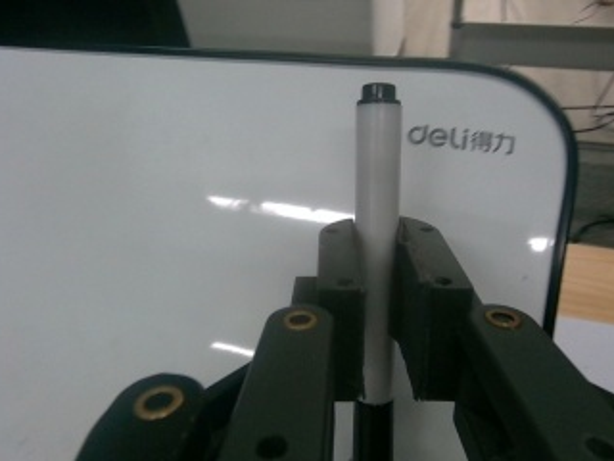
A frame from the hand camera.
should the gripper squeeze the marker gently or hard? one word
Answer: Gently
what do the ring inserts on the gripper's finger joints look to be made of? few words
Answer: Brass or similar metal
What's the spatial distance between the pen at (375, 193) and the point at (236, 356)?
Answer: approximately 73 mm
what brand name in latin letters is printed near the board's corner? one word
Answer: deli
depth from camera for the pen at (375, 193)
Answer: approximately 90 mm
